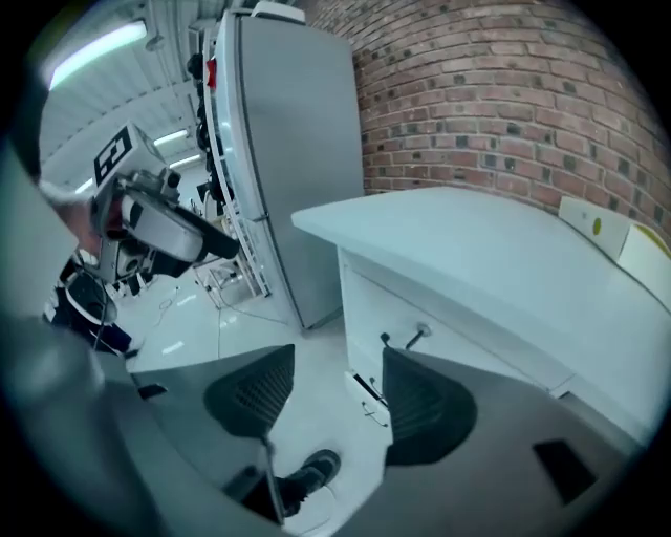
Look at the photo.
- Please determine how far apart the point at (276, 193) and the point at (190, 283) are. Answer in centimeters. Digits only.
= 194.1
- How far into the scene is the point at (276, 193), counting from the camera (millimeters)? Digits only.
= 506
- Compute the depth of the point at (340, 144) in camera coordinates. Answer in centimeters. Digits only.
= 56.8
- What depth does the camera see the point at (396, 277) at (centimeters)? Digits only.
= 16.8
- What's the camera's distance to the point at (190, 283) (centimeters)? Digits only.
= 152.2
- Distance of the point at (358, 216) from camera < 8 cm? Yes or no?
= no
